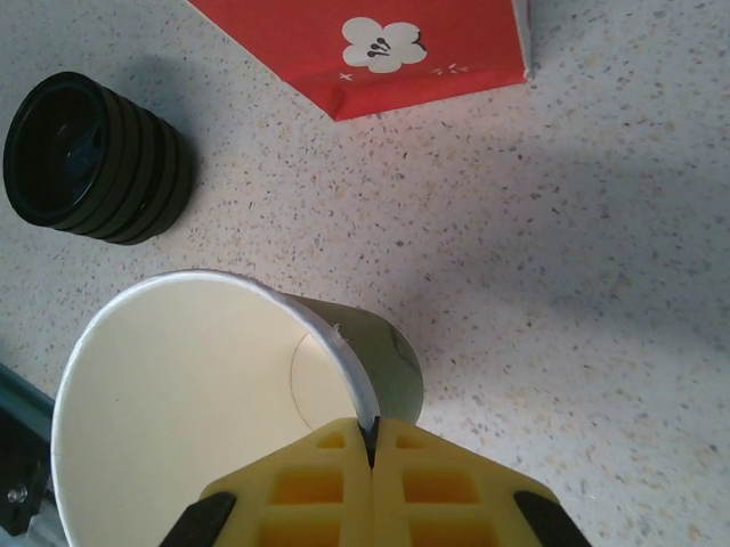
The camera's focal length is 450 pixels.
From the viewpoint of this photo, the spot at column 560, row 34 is 8 inches away.
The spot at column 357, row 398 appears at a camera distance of 3 inches.
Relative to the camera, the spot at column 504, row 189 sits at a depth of 9 inches.
